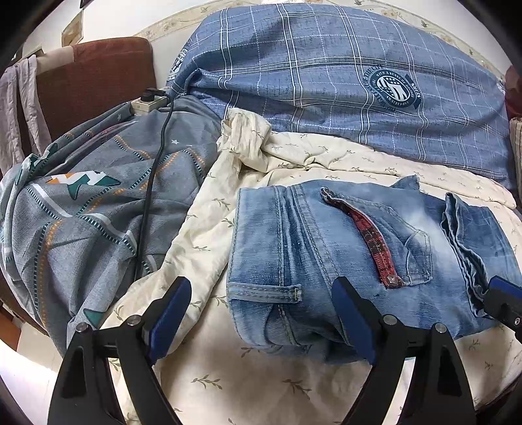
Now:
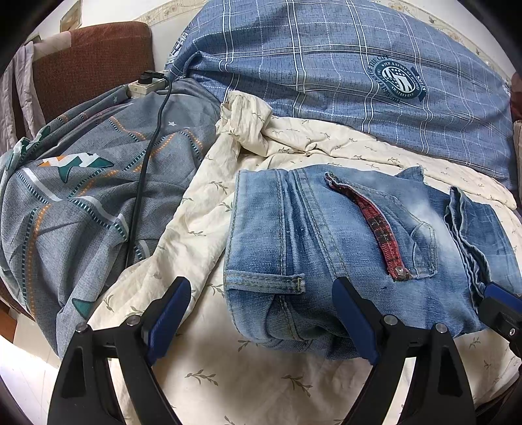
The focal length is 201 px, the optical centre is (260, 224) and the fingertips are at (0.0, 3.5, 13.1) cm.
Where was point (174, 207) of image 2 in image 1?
[179, 223]
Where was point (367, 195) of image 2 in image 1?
[361, 208]
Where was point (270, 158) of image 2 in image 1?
[270, 174]
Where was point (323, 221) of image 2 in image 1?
[318, 234]
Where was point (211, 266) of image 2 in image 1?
[215, 279]
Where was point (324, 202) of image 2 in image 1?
[320, 216]
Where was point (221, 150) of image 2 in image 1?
[223, 168]
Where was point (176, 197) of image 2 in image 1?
[181, 214]
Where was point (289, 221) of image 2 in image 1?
[287, 235]
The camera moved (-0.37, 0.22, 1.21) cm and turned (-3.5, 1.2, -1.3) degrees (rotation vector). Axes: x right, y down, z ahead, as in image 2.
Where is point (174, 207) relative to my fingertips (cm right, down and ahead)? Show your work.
In image 1: (179, 223)
Lens distortion: small
Without the rotation = (179, 223) rotated by (3.5, -1.2, 1.3) degrees = (174, 209)
Disparity in y = 209 − 207 = 2 px, too small to triangulate
Estimated depth ≈ 21.4 cm
Right of the camera ≈ -9.8 cm
Down from the camera ≈ -2.0 cm
From the fingertips = (right, down, depth) − fingertips = (-9.8, -2.0, 21.4) − (0.0, 3.5, 13.1) = (-9.8, -5.5, 8.3) cm
Between the fingers? no
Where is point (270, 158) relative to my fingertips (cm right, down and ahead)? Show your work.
In image 1: (270, 174)
Lens distortion: small
Without the rotation = (270, 174) rotated by (3.5, -1.2, 1.3) degrees = (267, 161)
Disparity in x = 267 − 270 = -3 px, too small to triangulate
Estimated depth ≈ 29.6 cm
Right of the camera ≈ 1.5 cm
Down from the camera ≈ -10.2 cm
From the fingertips = (right, down, depth) − fingertips = (1.5, -10.2, 29.6) − (0.0, 3.5, 13.1) = (1.5, -13.7, 16.5) cm
Between the fingers? no
